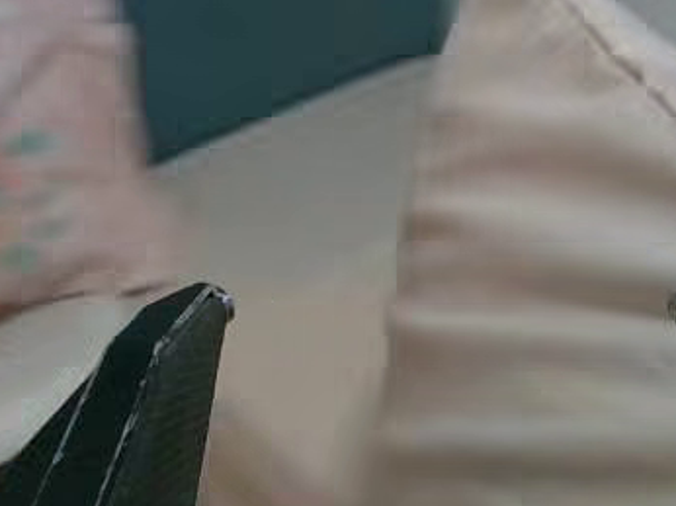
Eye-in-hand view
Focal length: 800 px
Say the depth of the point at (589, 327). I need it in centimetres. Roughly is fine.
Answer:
Roughly 18 centimetres from the viewpoint.
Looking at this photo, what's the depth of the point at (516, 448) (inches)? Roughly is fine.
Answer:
It's roughly 7 inches from the lens.
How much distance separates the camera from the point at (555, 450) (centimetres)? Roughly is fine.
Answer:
It's about 17 centimetres away.
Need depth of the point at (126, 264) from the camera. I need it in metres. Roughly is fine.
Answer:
About 0.88 metres.
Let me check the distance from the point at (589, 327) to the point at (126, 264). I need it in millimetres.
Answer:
That's roughly 753 millimetres.
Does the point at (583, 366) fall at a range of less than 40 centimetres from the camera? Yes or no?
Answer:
yes
